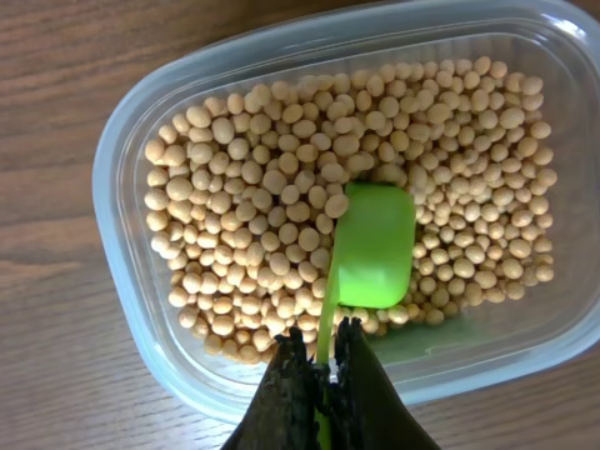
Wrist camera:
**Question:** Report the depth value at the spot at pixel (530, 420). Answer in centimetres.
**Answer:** approx. 21.2 centimetres

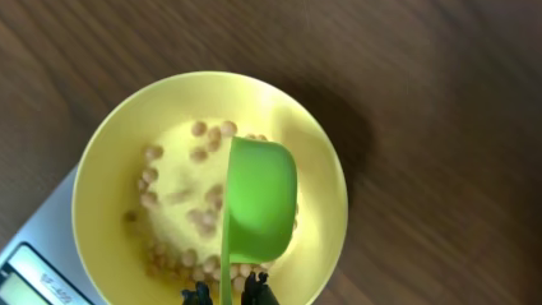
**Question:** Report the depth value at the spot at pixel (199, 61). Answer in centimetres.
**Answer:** approx. 27.4 centimetres

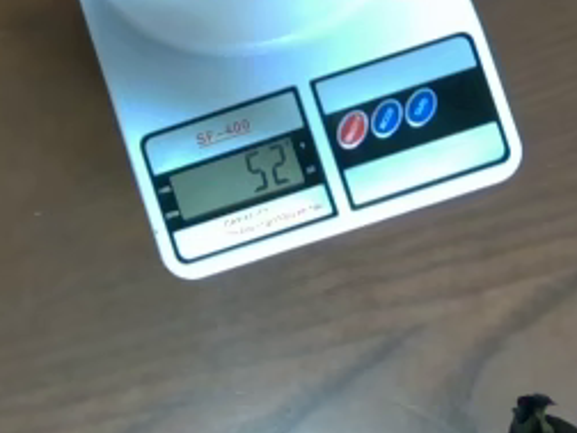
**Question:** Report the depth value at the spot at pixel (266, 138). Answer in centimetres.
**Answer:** approx. 30.6 centimetres

